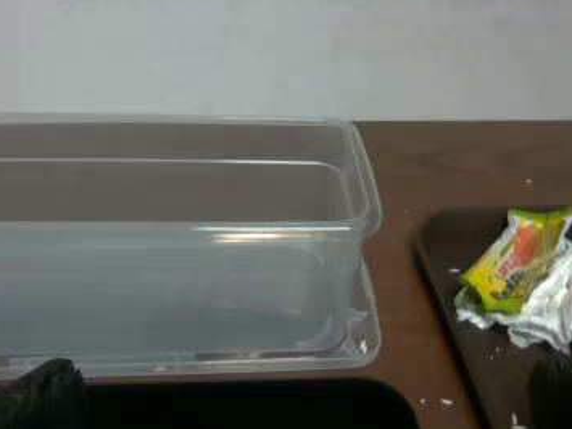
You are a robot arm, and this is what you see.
> So which is further, the spot at pixel (28, 391) or the spot at pixel (461, 326)? Use a full sentence.
Measured from the camera, the farther of the spot at pixel (28, 391) and the spot at pixel (461, 326) is the spot at pixel (461, 326).
> Order the spot at pixel (485, 118) and the spot at pixel (556, 426) by distance to the camera: which is closest? Use a full sentence.
Weighing the spot at pixel (485, 118) against the spot at pixel (556, 426) for camera distance, the nearer is the spot at pixel (556, 426).
> the depth at the spot at pixel (492, 354)? Roughly is fine. Use a full sentence.
The distance between the camera and the spot at pixel (492, 354) comes out to 31 centimeters.
> So how far away from us is the spot at pixel (297, 324) in this picture? Roughly is fine. Use a full sentence.
From the lens, the spot at pixel (297, 324) is about 30 centimeters away.
